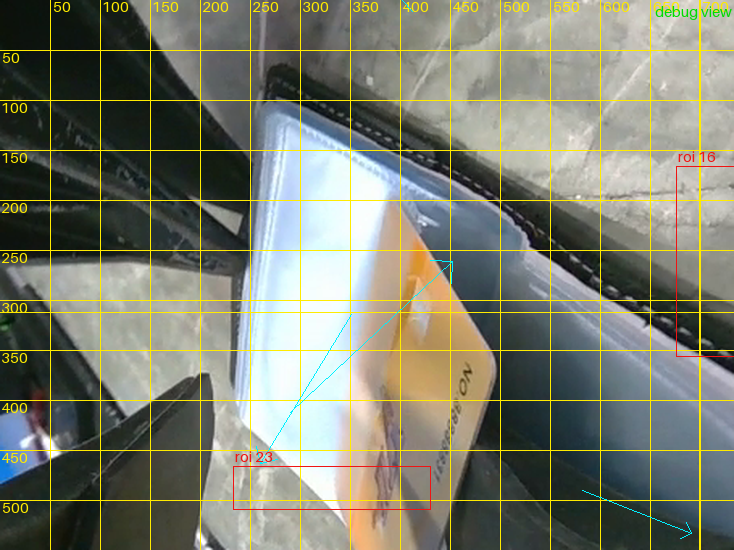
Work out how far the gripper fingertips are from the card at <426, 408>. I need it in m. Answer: roughly 0.031 meters
